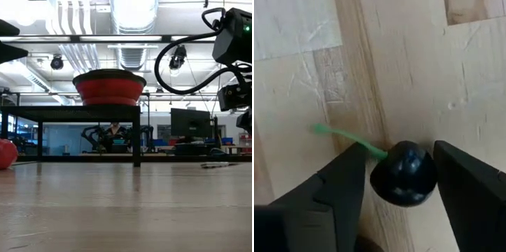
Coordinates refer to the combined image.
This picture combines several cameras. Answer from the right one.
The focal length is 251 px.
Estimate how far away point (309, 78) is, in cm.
10.4
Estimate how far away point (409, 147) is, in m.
0.098
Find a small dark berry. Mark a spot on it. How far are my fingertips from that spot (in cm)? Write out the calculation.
Where the fingertips would meet: at (404, 155), depth ≈ 10.9 cm
Small dark berry: at (404, 174), depth ≈ 9.4 cm
Ahead = object depth − fingertip depth = 9.4 − 10.9 = -1.5 cm
Right of the fingertips ≈ -0.2 cm
Down from the fingertips ≈ 0.5 cm
Total distance = √(ahead² + right² + down²) = √((-1.5)² + (-0.2)² + 0.5²) = 1.6 cm
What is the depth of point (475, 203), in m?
0.071
